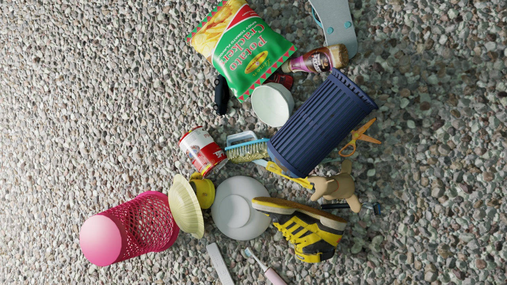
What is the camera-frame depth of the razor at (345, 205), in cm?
90.3
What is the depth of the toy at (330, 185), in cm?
87.3
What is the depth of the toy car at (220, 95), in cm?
99.3
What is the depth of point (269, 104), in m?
0.90
